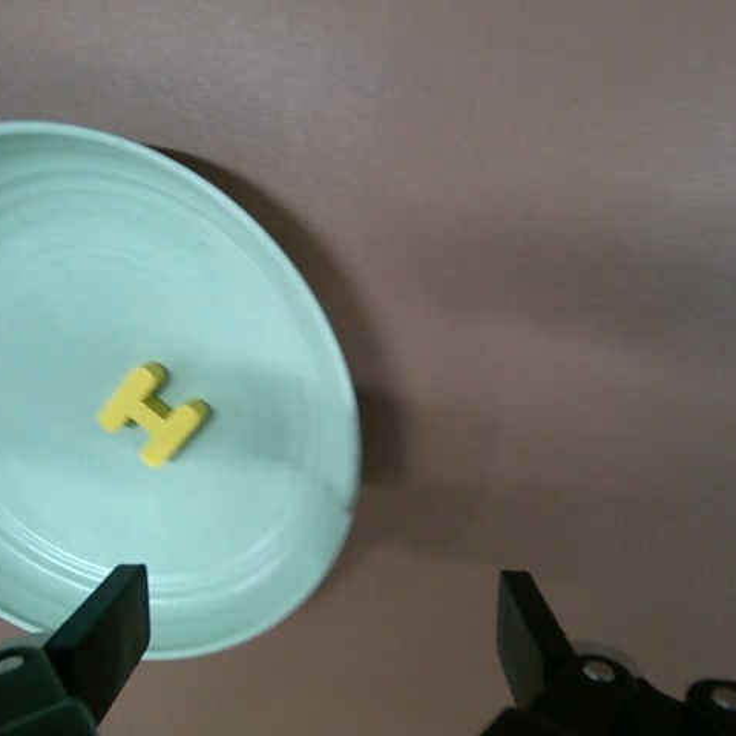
<question>What distance is the mint green plate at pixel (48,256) from the robot's fingertips?
A. 15.3 cm
B. 9.7 cm
C. 24.2 cm</question>
<answer>A. 15.3 cm</answer>
